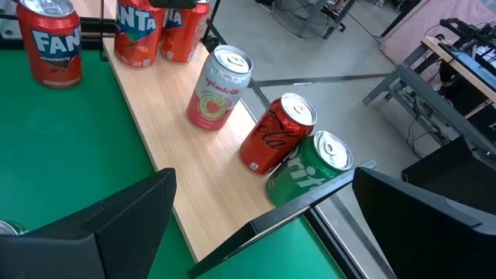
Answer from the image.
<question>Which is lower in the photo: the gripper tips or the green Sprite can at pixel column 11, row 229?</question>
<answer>the green Sprite can at pixel column 11, row 229</answer>
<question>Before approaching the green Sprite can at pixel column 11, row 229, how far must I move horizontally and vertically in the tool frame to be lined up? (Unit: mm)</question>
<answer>170 millimeters to the left / 63 millimeters down</answer>
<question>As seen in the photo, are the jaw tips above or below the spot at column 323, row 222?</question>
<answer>above</answer>
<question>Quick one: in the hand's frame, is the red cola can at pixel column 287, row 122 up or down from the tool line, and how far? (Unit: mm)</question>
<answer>37 millimeters down</answer>
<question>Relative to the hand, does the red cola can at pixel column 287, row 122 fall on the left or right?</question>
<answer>right</answer>
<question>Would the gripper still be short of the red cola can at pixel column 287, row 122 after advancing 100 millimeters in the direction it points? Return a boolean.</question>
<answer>true</answer>
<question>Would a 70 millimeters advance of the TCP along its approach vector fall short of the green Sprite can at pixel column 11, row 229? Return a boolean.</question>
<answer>false</answer>
